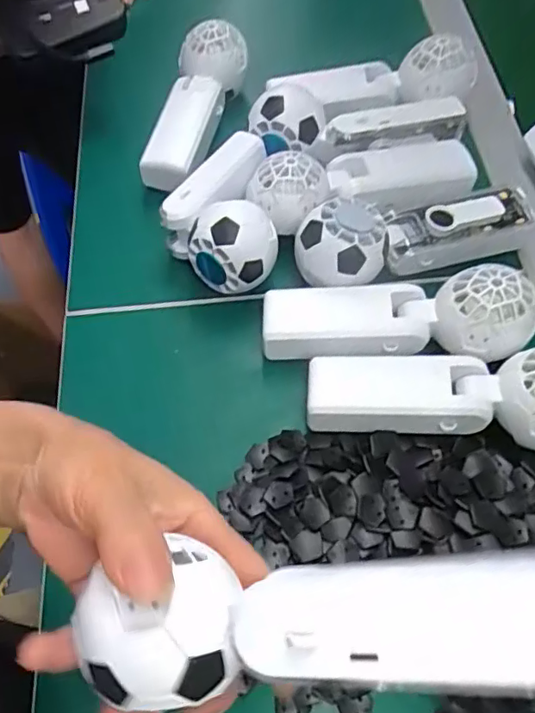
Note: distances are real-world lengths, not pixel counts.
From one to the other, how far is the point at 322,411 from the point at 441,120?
0.27 meters

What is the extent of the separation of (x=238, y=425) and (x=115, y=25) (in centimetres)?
37.8

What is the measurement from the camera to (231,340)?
421mm

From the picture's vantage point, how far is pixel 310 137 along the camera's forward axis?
1.559 feet

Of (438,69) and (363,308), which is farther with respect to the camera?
(438,69)

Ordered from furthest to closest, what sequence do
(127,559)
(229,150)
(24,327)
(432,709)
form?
(24,327) > (229,150) > (432,709) > (127,559)

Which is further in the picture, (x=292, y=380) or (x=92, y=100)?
(x=92, y=100)

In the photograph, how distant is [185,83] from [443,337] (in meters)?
0.32

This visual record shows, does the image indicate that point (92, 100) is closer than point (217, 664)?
No

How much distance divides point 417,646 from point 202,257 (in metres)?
0.31

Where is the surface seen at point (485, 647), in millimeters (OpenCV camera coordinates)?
(58, 78, 145)

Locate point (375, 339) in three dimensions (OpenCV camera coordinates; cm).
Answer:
(6.9, -0.8, 38.1)

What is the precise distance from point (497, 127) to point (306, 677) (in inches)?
20.01

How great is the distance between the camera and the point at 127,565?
166 mm

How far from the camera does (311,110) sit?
1.541ft

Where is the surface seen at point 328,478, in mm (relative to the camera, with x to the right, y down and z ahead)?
(37, 77, 341)

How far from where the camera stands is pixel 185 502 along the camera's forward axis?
21.8 cm

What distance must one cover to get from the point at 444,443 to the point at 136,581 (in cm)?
24.7

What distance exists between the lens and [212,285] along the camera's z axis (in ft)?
1.39

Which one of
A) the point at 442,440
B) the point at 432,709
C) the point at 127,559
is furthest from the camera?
the point at 442,440

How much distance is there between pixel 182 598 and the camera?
0.563 feet

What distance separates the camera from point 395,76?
1.740ft

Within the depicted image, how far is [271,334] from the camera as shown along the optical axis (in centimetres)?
38.1
